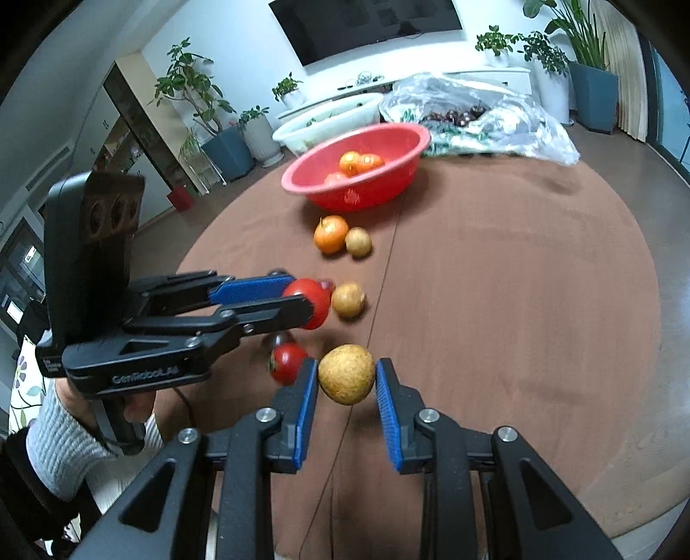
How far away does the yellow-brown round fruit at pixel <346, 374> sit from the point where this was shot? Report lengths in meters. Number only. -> 0.109
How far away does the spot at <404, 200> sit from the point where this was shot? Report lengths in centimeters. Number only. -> 28.8
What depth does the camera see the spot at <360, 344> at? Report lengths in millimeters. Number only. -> 193
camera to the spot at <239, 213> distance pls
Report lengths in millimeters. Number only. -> 459
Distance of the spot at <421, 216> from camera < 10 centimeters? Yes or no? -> No.
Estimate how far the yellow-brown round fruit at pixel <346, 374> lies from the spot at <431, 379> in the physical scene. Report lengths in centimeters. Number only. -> 7.5
